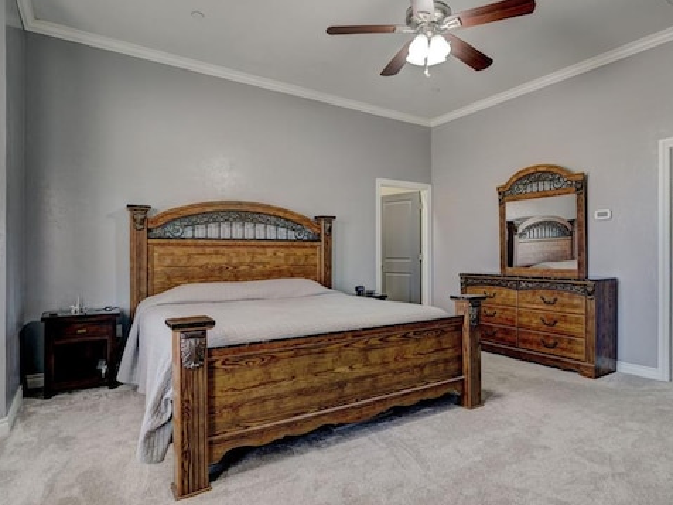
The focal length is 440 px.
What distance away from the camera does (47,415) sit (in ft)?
10.1

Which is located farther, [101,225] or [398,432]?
[101,225]

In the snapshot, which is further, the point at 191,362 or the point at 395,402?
the point at 395,402

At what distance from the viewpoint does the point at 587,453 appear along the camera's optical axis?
226 centimetres

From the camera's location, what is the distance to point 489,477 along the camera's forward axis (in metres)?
2.06

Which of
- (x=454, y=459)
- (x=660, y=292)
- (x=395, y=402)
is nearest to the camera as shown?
(x=454, y=459)

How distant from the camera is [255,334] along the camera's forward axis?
7.55ft

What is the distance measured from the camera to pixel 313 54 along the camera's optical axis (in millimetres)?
4149

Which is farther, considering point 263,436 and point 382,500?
point 263,436

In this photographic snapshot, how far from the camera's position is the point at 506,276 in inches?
176

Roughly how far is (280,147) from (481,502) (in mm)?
4006

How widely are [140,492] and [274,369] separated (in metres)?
0.79

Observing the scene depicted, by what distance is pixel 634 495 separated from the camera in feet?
6.03

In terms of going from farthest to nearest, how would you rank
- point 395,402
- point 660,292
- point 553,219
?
point 553,219
point 660,292
point 395,402

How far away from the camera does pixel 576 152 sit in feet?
13.9

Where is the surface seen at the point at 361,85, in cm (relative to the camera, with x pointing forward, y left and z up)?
(485, -29, 183)

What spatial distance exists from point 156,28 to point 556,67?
12.0ft

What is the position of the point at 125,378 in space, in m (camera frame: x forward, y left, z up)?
(3.41, 1.58, -0.95)

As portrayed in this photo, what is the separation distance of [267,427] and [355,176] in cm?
370

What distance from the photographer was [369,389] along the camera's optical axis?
8.65ft

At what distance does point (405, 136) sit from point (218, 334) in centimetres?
438

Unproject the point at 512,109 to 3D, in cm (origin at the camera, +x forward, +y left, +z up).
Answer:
(487, -202, 163)

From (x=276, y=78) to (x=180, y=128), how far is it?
1140mm
